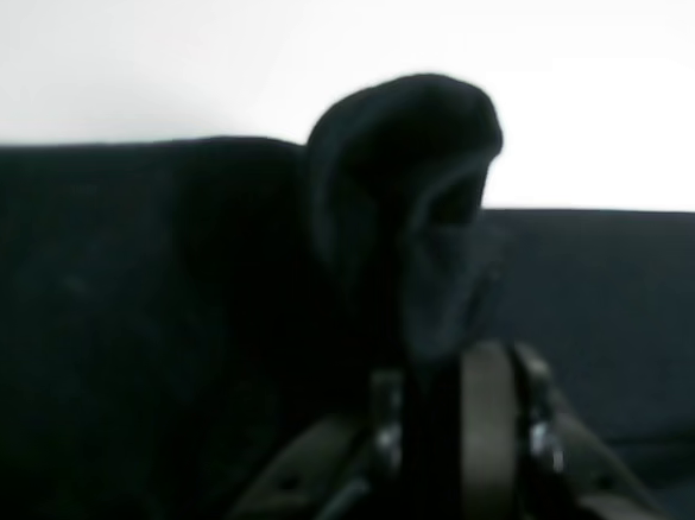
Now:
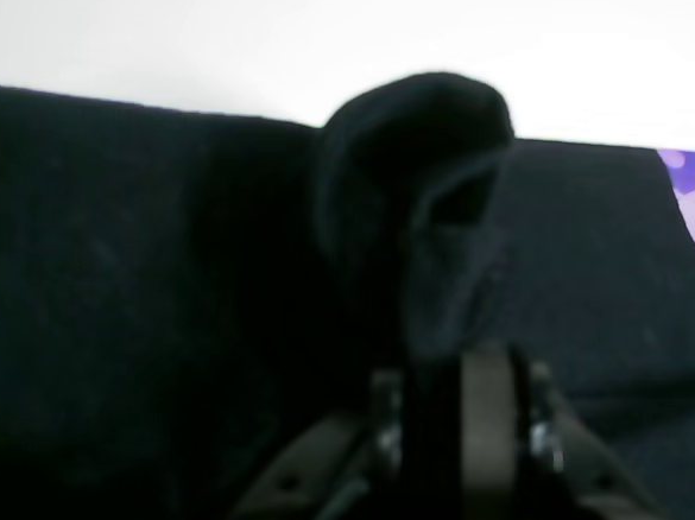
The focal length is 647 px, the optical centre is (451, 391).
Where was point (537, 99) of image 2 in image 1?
[598, 168]
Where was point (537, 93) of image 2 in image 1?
[598, 162]
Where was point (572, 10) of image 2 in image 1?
[628, 85]
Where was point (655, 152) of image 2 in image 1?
out of view
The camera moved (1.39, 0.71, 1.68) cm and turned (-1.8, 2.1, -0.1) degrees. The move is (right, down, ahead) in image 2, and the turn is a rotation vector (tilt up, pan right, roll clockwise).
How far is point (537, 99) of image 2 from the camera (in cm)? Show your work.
Same point in image 1: (598, 168)
Lens distortion: small
Without the rotation = (598, 168) rotated by (1.8, -2.1, 0.1) degrees = (575, 147)
Disparity in y = 147 - 99 = 48 px
Pixels from centre = 147 - 391 = -244 px
Depth = (focal length · move down - pixels from centre · move ahead) / disparity = (647 · 0.71 - (-244) · 1.68) / 48 = (459.37 - (-409.92)) / 48 = 869.29 / 48 = 18.1 cm
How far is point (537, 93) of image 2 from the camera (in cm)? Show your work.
Same point in image 1: (598, 162)
Lens distortion: small
Without the rotation = (598, 162) rotated by (1.8, -2.1, 0.1) degrees = (575, 141)
Disparity in y = 141 - 93 = 48 px
Pixels from centre = 141 - 391 = -250 px
Depth = (focal length · move down - pixels from centre · move ahead) / disparity = (647 · 0.71 - (-250) · 1.68) / 48 = (459.37 - (-420)) / 48 = 879.37 / 48 = 18.3 cm
